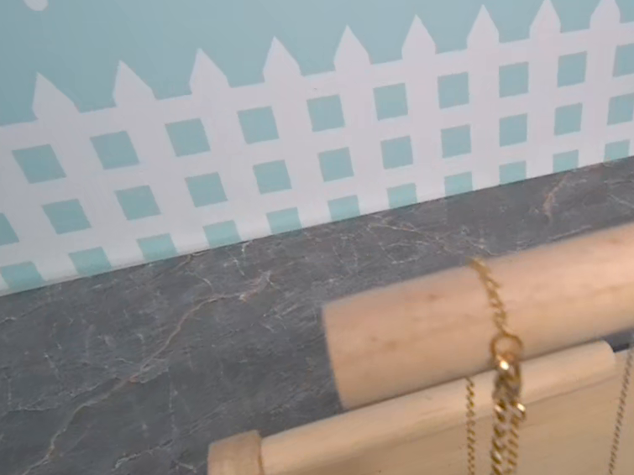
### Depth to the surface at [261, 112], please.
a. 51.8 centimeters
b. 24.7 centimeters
a

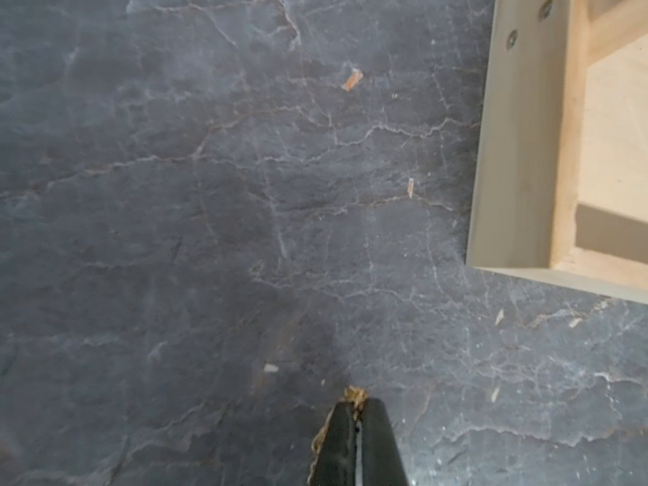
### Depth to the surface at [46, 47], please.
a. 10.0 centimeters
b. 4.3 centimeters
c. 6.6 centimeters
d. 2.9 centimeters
a

